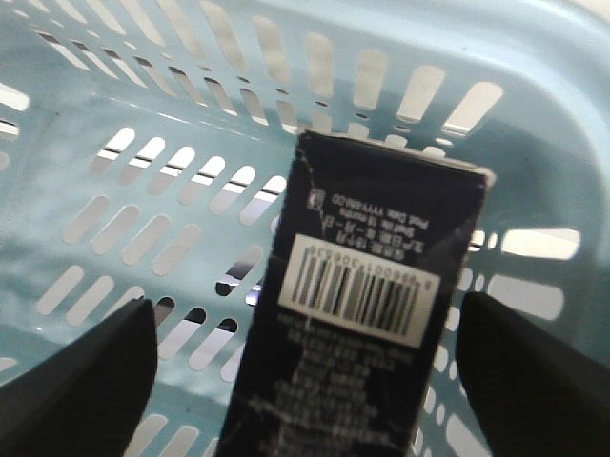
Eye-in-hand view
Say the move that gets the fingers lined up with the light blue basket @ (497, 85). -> Correction is 5.1 centimeters to the right and 5.8 centimeters up.
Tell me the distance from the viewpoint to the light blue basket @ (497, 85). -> Looks like 12.6 centimeters.
